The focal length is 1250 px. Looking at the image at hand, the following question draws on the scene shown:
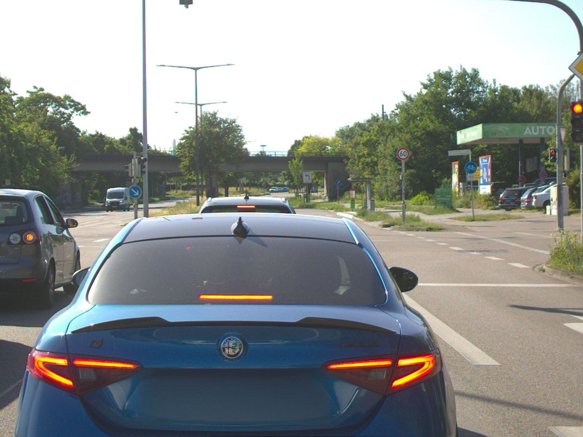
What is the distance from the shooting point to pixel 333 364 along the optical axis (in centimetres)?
458

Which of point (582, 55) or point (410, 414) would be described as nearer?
point (410, 414)

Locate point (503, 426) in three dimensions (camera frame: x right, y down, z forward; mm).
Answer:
(1417, 1381, 8364)

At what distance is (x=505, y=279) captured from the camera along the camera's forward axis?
74.4ft

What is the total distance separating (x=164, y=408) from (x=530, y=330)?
10.5 meters

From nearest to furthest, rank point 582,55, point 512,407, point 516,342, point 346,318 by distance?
point 346,318, point 512,407, point 516,342, point 582,55

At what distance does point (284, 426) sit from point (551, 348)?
28.6 ft

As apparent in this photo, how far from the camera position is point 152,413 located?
15.1 feet

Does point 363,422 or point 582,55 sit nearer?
point 363,422

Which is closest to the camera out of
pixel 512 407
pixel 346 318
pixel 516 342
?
pixel 346 318

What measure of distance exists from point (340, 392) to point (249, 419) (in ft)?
1.16

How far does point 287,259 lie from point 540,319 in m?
11.0

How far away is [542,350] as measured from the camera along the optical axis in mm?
12564

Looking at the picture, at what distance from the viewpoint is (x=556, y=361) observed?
38.6 ft

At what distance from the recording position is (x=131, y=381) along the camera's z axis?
4.62 metres

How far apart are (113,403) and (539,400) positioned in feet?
18.0

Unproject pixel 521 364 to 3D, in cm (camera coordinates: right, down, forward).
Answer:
(211, 133, 1148)

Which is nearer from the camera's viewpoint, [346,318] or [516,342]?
[346,318]

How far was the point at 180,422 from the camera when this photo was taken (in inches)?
181

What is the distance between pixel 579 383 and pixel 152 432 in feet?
21.0

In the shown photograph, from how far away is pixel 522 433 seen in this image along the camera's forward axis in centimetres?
804

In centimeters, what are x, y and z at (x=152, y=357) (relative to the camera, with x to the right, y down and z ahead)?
(-51, 50, 458)

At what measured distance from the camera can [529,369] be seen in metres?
11.2
